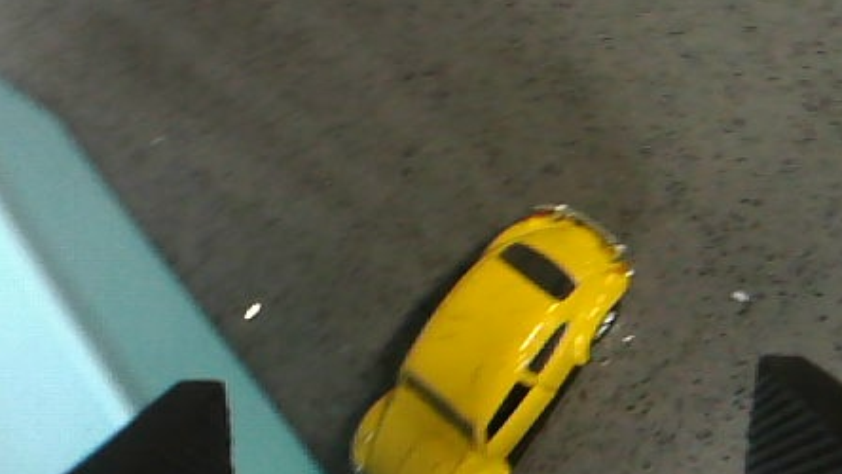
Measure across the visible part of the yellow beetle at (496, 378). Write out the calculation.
Physical span ≈ 4.7 cm
Endpoints: (423, 328), (544, 410)
Apparent span = √((544 − 423)² + (410 − 328)²) = 146 px
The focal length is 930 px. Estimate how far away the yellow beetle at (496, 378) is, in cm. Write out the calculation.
Distance = focal length × physical span / apparent span = 930 × 4.7 / 146 = 29.9 cm
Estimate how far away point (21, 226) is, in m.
0.268
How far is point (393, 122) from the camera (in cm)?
35.8
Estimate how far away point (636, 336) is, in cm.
30.7
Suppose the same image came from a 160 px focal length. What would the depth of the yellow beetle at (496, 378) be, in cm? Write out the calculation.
Distance = focal length × physical span / apparent span = 160 × 4.7 / 146 = 5.2 cm
